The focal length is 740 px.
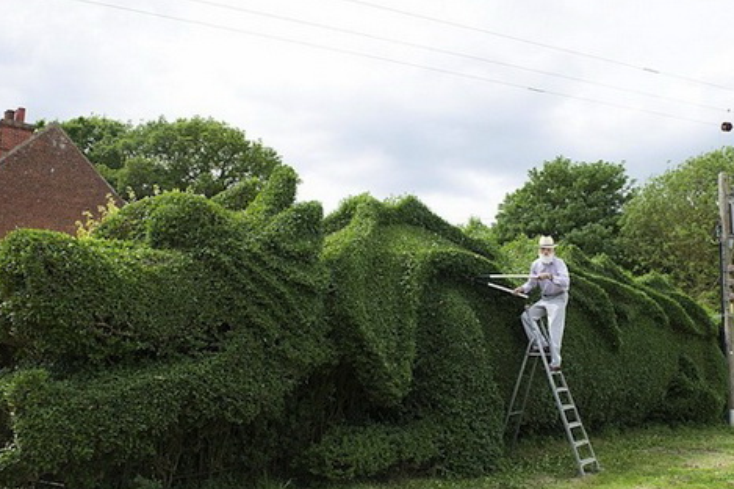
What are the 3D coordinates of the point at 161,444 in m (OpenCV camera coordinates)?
(-2.07, 2.03, 7.58)

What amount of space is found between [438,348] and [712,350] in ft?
32.9

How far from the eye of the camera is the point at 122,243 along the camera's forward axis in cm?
785

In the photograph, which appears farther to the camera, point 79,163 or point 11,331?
point 79,163

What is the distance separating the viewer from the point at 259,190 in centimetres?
969

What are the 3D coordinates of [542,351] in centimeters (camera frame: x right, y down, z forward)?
(243, 148, 1006)

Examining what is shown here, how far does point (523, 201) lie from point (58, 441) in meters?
33.3

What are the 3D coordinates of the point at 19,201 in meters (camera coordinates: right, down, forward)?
(-12.05, -1.46, 26.90)

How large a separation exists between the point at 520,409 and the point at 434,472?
2153mm

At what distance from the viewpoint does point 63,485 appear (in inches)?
287

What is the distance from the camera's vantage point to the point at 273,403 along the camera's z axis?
7.72 meters

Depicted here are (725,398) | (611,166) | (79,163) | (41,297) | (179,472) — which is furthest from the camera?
(611,166)

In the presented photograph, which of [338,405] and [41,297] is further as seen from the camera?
[338,405]

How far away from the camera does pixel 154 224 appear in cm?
782

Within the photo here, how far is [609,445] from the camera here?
38.9 feet

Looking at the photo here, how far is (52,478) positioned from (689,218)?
110 ft

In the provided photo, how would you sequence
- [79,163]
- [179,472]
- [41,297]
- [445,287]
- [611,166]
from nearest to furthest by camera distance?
1. [41,297]
2. [179,472]
3. [445,287]
4. [79,163]
5. [611,166]

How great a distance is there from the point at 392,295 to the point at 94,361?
3.56m

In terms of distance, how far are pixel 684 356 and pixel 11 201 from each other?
2258 cm

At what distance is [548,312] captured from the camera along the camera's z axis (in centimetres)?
1030

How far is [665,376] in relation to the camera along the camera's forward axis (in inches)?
569

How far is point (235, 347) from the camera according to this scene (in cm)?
752
